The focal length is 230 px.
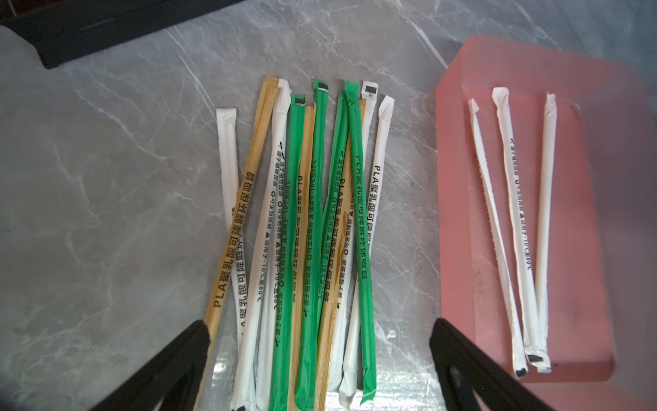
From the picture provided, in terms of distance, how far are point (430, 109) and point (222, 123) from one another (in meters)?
0.188

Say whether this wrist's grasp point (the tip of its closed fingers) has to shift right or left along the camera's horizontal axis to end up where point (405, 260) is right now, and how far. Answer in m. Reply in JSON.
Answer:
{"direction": "right", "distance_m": 0.069}

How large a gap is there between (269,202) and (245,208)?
0.018 meters

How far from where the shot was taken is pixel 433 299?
0.191 meters

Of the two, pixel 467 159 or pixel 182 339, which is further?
pixel 467 159

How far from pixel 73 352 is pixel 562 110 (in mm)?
460

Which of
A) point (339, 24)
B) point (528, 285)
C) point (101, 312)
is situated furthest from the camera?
point (339, 24)

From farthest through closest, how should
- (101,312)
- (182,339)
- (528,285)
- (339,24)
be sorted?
(339,24) → (528,285) → (101,312) → (182,339)

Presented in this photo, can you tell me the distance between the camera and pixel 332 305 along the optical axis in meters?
0.175

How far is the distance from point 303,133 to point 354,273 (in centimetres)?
11.6

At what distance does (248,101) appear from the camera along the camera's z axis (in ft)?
0.638

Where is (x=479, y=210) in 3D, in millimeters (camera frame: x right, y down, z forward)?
(141, 7, 207)

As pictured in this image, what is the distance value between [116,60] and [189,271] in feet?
0.551

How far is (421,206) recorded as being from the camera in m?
0.202

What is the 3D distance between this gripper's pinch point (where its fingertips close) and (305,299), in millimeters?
79

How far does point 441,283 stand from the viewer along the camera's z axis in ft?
0.630

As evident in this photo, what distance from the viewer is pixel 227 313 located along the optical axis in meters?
0.167

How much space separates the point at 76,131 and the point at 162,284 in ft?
0.411

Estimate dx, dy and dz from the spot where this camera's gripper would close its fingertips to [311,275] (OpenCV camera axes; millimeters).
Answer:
(-8, 1, 78)

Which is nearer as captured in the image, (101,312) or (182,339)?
(182,339)

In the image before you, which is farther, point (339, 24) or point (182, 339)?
point (339, 24)

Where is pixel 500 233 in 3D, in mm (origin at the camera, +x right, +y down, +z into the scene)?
(160, 26, 207)

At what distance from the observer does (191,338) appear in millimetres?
79

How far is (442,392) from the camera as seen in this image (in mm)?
90

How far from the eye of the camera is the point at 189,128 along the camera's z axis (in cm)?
18.3

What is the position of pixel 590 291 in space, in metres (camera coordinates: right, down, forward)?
(0.247, 0.078, 0.212)

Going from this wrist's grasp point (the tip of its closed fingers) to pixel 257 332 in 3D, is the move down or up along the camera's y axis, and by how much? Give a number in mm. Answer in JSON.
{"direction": "down", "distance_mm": 39}
